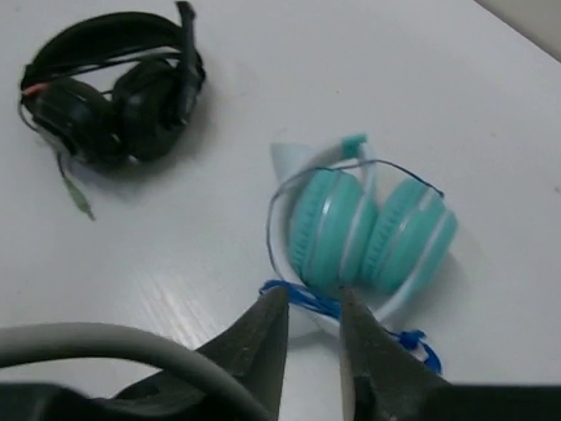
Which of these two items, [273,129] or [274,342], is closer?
[274,342]

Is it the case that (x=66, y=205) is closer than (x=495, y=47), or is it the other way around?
(x=66, y=205)

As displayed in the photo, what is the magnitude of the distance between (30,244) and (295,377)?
0.797ft

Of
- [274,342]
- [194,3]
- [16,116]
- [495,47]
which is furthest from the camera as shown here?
[194,3]

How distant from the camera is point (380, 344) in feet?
0.320

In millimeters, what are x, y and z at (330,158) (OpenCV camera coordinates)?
(41, -42, 408)

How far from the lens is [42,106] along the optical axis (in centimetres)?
43.5

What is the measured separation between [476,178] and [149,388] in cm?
43.0

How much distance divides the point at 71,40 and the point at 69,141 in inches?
6.19

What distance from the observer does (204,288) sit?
40.3 cm

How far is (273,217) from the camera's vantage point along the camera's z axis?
38.1 centimetres

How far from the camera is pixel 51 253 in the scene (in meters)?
0.426

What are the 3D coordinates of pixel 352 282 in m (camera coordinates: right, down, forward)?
(0.054, 0.054, 0.373)

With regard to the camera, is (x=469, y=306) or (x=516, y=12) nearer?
(x=469, y=306)

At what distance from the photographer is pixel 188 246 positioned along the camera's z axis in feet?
1.396

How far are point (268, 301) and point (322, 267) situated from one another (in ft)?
0.730

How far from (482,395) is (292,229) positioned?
324mm

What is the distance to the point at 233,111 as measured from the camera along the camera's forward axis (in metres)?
0.511

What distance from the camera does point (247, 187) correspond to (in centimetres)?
45.7

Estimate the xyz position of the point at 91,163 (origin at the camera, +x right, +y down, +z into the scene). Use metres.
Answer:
(-0.155, -0.038, 0.438)

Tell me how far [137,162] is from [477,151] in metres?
0.318

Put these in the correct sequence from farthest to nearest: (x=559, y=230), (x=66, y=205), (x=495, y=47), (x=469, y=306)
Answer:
(x=495, y=47)
(x=66, y=205)
(x=559, y=230)
(x=469, y=306)

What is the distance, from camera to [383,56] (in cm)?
55.2
